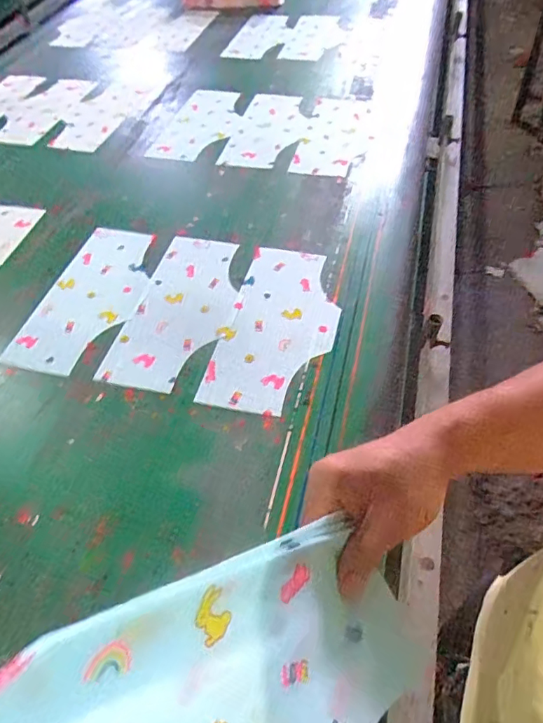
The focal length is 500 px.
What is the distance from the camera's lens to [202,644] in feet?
0.83

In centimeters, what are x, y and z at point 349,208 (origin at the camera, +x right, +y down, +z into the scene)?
(13.8, -27.1, 88.0)

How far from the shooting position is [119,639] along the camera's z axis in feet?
0.75

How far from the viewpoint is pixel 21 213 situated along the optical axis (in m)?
0.93

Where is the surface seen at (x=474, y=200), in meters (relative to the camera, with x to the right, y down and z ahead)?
(1.060, -0.842, 2.593)

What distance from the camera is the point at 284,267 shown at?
0.80 meters

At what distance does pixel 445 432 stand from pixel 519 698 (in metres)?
0.17

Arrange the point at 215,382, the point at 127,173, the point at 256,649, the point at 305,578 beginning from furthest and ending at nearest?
1. the point at 127,173
2. the point at 215,382
3. the point at 305,578
4. the point at 256,649

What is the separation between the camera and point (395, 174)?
0.96 m

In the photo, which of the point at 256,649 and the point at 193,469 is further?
the point at 193,469

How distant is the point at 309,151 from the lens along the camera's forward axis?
1.02 metres

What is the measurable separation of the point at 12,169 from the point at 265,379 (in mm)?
825

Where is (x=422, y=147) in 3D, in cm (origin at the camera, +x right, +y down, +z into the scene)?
(31.1, -44.0, 102.2)

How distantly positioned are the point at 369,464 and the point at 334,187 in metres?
0.70

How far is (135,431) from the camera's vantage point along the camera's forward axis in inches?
24.77

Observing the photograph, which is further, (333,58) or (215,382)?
(333,58)

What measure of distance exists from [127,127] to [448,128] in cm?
70.6

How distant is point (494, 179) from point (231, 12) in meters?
1.59

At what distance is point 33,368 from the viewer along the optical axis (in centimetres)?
70.1

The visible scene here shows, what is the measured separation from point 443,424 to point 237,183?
2.513ft

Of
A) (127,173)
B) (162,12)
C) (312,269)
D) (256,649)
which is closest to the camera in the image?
(256,649)

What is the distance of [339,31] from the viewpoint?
1410mm

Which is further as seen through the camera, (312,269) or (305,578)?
(312,269)
